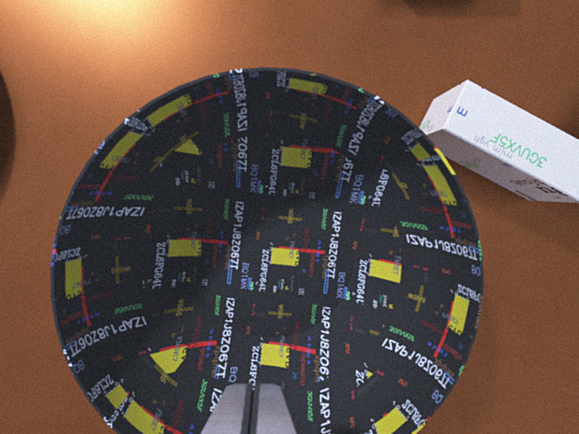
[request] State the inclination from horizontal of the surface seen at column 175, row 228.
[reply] 36 degrees.
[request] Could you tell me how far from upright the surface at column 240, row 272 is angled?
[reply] 90 degrees.
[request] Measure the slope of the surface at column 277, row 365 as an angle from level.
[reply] 39 degrees.
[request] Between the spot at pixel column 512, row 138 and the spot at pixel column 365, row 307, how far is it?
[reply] 12.8 cm.
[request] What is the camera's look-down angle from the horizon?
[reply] 85 degrees.
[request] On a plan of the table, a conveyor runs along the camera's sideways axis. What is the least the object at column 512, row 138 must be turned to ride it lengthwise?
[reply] 27 degrees.
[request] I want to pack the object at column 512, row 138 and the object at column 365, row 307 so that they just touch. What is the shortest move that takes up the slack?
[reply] 2.6 cm.
